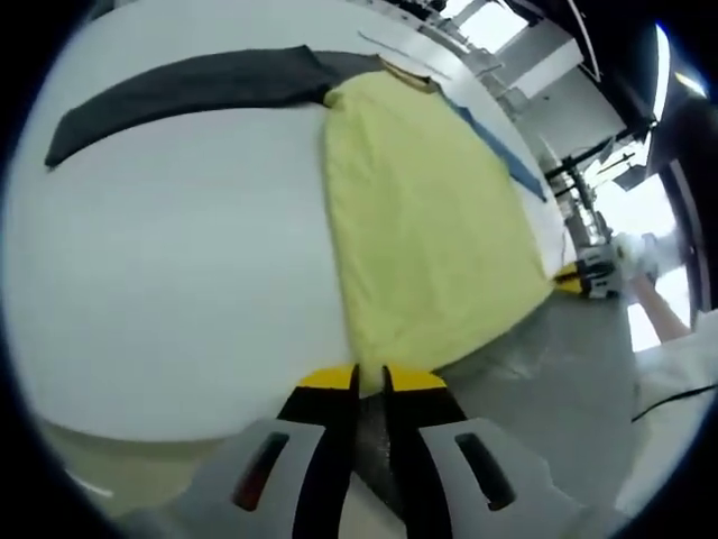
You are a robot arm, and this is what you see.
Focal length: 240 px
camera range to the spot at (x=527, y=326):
27 centimetres
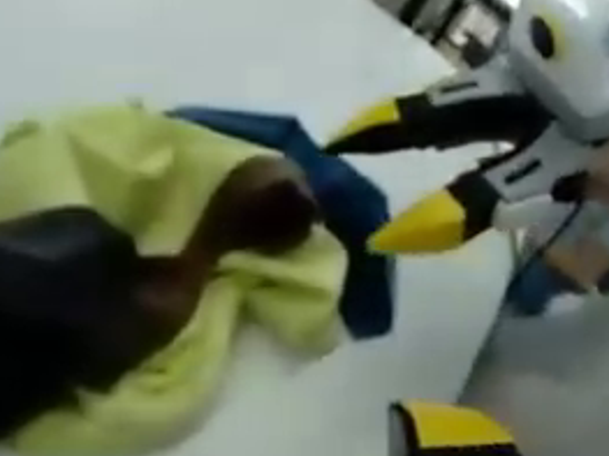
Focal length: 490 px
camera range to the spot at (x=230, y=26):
50 centimetres
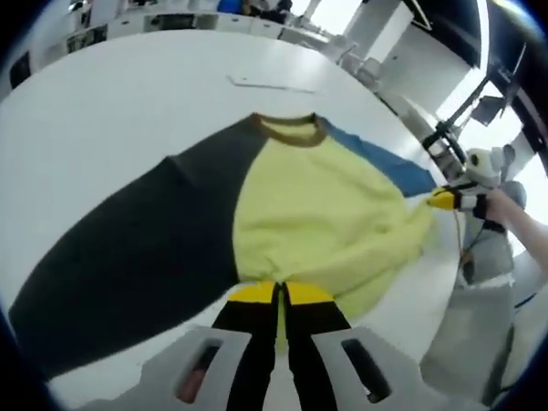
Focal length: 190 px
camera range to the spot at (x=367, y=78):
262 centimetres
